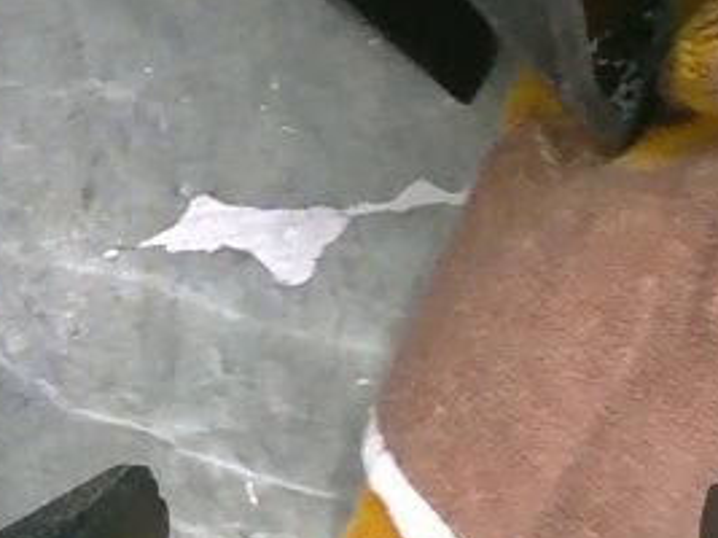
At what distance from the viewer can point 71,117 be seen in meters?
0.247

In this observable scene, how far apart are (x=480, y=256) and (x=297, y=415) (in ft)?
0.173

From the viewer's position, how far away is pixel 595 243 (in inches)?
7.66

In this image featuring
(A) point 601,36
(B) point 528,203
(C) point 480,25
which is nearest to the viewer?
(A) point 601,36

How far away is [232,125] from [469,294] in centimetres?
6.6

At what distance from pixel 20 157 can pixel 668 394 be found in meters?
0.141

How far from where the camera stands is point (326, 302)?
235 mm

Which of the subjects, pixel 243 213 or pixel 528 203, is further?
pixel 243 213

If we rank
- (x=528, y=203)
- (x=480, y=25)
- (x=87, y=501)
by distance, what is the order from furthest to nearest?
1. (x=480, y=25)
2. (x=528, y=203)
3. (x=87, y=501)

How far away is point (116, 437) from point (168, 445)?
1.1cm

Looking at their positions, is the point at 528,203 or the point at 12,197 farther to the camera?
the point at 12,197

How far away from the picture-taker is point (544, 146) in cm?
21.0

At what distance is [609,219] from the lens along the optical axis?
0.641 feet

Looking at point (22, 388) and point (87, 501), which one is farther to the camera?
point (22, 388)

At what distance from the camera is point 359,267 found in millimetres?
235

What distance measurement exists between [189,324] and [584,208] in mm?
85

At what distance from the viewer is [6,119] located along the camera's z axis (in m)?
0.249

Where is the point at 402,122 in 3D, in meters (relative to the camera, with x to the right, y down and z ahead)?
(0.009, -0.029, 0.237)

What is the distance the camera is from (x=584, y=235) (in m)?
0.196

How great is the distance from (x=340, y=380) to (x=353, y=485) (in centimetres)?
2.1

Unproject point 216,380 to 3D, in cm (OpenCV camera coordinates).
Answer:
(-2.8, 2.3, 23.7)

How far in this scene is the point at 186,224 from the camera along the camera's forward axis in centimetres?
24.1

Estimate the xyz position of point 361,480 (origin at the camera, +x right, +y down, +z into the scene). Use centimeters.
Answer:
(0.1, 4.2, 23.0)
